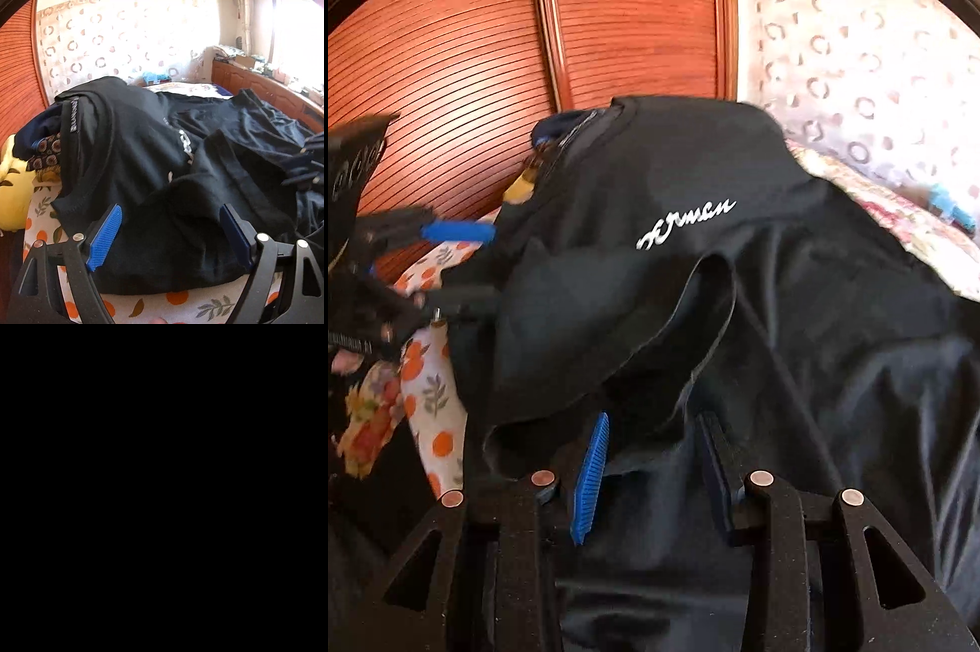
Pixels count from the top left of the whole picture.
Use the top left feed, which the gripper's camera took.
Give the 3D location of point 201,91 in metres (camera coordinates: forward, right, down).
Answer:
(1.225, 0.338, -0.626)

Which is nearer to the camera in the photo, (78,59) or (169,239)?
(169,239)

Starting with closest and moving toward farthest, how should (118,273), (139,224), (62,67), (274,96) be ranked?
1. (118,273)
2. (139,224)
3. (274,96)
4. (62,67)

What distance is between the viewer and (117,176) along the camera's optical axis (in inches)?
5.95

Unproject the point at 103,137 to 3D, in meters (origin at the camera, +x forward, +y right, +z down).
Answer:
(0.162, -0.066, -0.028)

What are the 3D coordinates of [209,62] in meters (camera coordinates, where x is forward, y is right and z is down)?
(1.797, 0.651, -1.444)

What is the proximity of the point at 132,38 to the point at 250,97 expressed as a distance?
5.788 ft

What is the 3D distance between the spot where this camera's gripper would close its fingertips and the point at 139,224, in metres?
0.032

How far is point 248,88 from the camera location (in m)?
1.403

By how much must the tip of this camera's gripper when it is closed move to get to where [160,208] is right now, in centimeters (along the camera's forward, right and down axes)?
(1.3, -0.8, 0.5)

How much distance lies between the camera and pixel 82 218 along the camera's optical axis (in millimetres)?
135

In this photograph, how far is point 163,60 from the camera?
5.545ft

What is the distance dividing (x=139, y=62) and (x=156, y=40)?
0.377 meters

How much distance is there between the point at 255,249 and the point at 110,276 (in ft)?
0.376

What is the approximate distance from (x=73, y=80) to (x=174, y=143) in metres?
2.018

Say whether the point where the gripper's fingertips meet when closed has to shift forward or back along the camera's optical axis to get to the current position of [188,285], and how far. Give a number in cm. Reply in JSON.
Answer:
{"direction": "back", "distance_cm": 3.2}

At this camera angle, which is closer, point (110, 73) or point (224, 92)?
point (224, 92)

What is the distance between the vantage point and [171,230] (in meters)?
0.126

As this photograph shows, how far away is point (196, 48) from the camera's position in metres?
1.624

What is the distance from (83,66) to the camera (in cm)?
143.0

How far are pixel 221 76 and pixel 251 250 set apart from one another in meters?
2.255

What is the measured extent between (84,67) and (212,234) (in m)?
2.078

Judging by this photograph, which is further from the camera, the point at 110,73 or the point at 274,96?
the point at 110,73

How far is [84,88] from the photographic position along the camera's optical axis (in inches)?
8.48

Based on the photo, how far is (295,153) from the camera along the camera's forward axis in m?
0.222

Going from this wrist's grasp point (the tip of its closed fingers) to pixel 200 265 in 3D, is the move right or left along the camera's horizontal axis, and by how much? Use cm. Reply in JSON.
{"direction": "right", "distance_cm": 2.5}

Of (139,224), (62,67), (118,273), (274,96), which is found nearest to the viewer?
(118,273)
